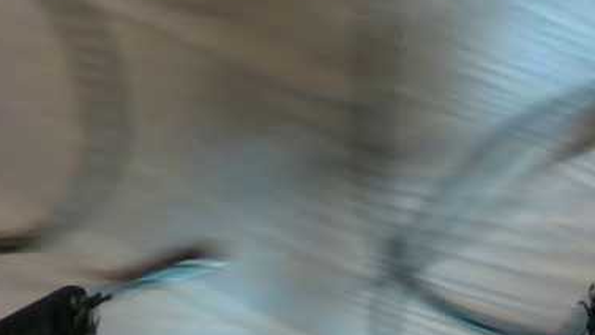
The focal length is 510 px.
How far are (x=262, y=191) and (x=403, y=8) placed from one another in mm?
99

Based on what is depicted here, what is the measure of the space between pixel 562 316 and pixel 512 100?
10.7 centimetres

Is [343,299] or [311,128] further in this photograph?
[343,299]

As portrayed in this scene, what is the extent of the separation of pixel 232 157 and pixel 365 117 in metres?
0.060

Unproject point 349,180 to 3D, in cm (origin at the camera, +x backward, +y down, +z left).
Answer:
(-22.3, 0.6, -2.3)

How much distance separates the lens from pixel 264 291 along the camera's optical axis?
24.8 cm

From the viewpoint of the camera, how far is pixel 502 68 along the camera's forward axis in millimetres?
197

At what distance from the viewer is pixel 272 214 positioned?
0.768 ft

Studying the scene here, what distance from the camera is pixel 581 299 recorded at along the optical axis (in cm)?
22.6

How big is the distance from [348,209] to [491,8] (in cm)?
10.3

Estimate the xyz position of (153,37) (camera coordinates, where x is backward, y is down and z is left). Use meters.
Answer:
(-0.215, -0.054, 0.059)

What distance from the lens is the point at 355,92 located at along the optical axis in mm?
210

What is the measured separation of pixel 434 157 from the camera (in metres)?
0.214

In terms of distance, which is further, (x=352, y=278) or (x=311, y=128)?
(x=352, y=278)

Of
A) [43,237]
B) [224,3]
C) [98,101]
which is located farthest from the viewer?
[43,237]

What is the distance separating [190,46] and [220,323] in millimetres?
133

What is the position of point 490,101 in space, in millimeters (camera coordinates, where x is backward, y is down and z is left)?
(-202, -27, -79)

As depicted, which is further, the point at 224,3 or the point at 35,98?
the point at 35,98

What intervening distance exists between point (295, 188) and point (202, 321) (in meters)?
0.085

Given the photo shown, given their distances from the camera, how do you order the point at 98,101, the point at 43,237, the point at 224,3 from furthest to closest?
the point at 43,237 → the point at 98,101 → the point at 224,3

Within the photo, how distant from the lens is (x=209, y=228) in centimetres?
24.1

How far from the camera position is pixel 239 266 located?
246 millimetres

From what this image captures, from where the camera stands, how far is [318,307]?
24.7cm
